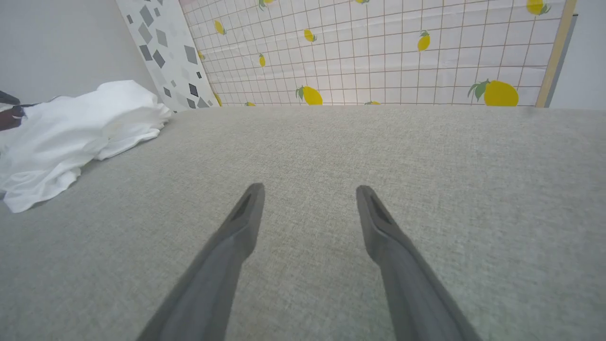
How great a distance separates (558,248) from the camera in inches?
4.15

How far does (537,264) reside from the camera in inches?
4.02

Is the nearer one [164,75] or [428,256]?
[428,256]

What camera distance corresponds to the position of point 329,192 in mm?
170

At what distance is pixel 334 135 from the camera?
0.818ft

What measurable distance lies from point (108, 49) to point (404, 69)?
5.186ft

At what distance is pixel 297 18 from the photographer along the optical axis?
2.569 ft

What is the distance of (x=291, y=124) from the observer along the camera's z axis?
0.991 feet

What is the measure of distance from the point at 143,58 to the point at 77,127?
1390 millimetres

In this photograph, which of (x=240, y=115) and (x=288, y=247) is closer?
(x=288, y=247)

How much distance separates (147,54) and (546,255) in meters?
1.684

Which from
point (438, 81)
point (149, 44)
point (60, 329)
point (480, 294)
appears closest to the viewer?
point (480, 294)

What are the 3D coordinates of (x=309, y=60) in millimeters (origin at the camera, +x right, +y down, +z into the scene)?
(21, -391, 847)

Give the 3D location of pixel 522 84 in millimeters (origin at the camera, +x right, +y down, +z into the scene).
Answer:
(564, -217, 584)

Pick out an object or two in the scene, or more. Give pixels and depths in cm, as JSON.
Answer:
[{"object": "garment", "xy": [75, 132], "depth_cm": 26.6}, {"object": "lemon-patterned tiled wall", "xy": [378, 47], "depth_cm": 71.0}]

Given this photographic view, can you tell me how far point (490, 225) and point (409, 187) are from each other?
0.159 feet

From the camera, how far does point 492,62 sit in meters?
0.593

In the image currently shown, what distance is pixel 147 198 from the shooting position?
0.222 meters
